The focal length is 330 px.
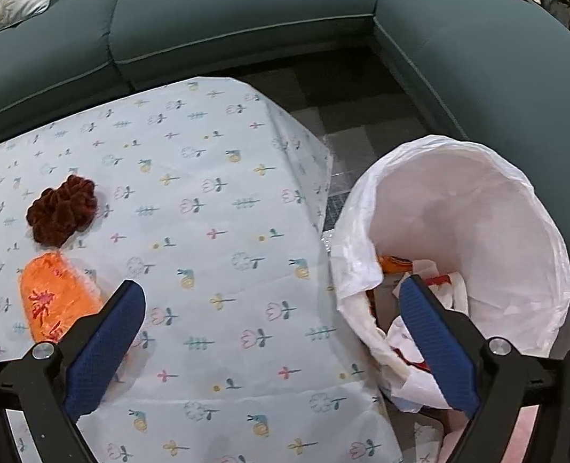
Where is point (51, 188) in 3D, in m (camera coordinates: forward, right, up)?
(0.289, -0.252, 0.038)

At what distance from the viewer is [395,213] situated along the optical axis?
39.4cm

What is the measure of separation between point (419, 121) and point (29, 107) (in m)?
1.138

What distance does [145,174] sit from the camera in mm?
321

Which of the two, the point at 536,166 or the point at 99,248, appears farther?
the point at 536,166

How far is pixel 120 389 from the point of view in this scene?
0.749 ft

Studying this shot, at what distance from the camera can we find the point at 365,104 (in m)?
0.965

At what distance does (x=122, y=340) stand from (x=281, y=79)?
3.487 feet

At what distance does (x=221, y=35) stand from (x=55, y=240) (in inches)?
23.71

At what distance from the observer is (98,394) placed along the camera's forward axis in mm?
73

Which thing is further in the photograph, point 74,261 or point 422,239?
point 422,239

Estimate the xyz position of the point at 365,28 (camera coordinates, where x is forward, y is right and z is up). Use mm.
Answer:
(733, 222, 528)

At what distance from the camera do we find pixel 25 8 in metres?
0.571

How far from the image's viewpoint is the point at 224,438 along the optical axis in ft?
0.712

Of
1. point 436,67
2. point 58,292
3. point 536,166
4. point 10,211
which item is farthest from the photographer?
point 436,67

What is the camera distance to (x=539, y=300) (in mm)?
265

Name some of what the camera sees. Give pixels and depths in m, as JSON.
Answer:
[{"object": "pale floral-print tablecloth", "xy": [182, 212], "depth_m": 0.302}, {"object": "white plastic bag", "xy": [529, 212], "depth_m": 0.286}]

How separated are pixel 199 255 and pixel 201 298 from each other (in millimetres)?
40
